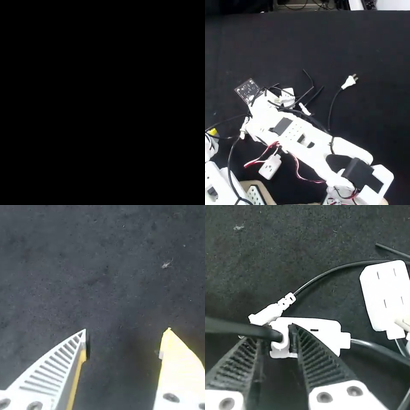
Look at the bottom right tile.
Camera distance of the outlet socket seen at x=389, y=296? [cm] I'd say 14.5 centimetres.
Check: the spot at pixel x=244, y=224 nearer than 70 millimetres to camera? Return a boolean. False
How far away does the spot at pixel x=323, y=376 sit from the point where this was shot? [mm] Around 88 millimetres.
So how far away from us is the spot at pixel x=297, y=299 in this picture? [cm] Somewhere near 16.8 centimetres.
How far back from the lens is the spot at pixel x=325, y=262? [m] It's about 0.171 metres away.
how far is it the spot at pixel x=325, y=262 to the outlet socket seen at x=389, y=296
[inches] 2.3 inches
